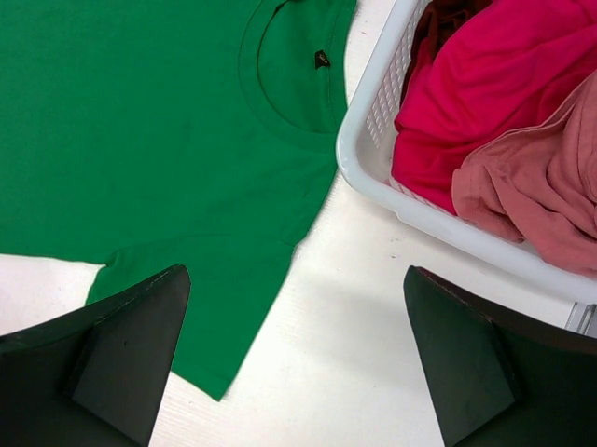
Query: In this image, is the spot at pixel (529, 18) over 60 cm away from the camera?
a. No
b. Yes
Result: a. No
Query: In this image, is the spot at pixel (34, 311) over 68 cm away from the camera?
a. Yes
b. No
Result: b. No
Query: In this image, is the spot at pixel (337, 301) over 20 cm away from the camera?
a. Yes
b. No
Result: a. Yes
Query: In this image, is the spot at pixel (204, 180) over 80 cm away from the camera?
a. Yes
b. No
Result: b. No
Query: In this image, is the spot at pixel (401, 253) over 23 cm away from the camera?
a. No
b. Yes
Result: b. Yes
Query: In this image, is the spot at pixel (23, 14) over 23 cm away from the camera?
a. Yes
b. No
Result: a. Yes
